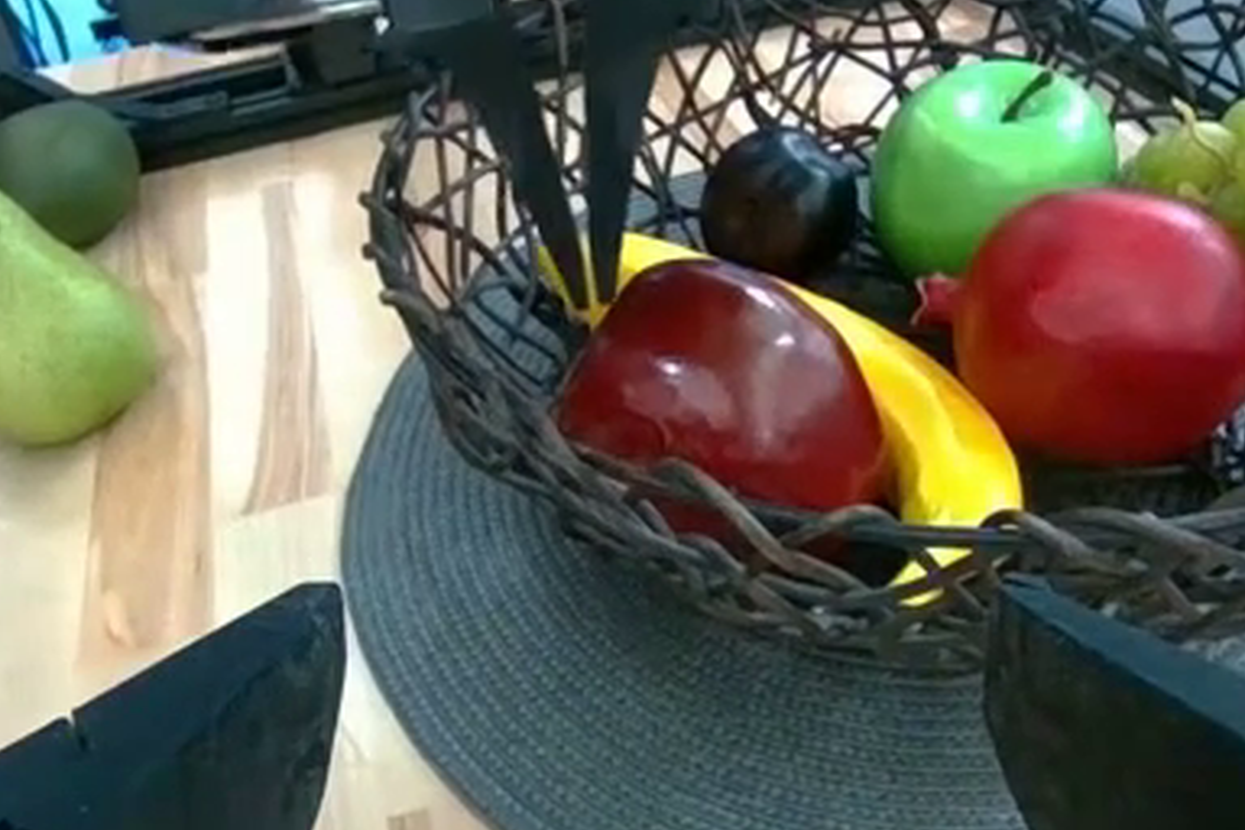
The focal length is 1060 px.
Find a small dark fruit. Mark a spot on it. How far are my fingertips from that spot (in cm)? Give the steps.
Where the fingertips would meet: at (689, 640), depth ≈ 10.9 cm
Small dark fruit: at (782, 199), depth ≈ 36.1 cm
Forward = object depth - fingertip depth = 36.1 - 10.9 = 25.2 cm
Right of the fingertips ≈ 5.7 cm
Down from the fingertips ≈ -10.8 cm
Distance = √(forward² + right² + down²) = √(25.2² + 5.7² + (-10.8)²) = 28.0 cm
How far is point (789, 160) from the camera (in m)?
0.364
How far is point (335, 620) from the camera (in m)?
0.104
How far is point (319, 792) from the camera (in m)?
0.099
